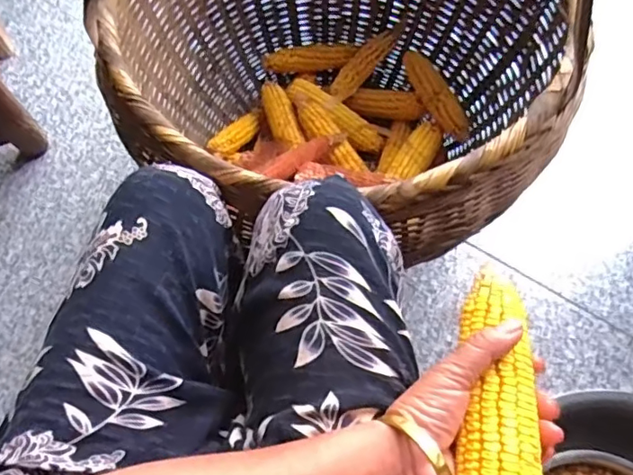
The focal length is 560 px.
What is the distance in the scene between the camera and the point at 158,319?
15.91 inches

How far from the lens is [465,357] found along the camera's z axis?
331 millimetres

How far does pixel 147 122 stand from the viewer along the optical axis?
0.496 meters

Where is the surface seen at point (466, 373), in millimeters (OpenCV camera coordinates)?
(87, 79, 329)

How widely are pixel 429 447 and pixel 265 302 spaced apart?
14.6 cm

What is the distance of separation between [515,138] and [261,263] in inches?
9.85

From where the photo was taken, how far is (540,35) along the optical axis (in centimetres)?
69.6

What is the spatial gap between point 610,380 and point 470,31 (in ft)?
1.693

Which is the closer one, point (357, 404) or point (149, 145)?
point (357, 404)

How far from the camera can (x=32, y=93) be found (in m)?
0.919

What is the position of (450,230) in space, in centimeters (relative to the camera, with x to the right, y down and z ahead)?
(12.6, -0.6, 53.3)

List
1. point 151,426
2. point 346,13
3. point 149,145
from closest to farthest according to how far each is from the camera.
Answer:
point 151,426 → point 149,145 → point 346,13

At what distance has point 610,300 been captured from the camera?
81.2 centimetres

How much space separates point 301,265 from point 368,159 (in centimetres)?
48.3

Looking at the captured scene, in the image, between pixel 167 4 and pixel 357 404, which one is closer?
pixel 357 404

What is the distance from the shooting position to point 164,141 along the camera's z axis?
494 mm

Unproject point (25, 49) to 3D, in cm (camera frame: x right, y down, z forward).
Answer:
(-50.7, -32.7, 95.0)

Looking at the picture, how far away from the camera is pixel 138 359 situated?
0.386 metres

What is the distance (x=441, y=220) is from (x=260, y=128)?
42.1cm

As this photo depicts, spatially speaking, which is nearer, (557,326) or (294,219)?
(294,219)

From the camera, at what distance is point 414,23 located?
33.00 inches

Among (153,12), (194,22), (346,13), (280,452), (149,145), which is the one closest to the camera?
(280,452)
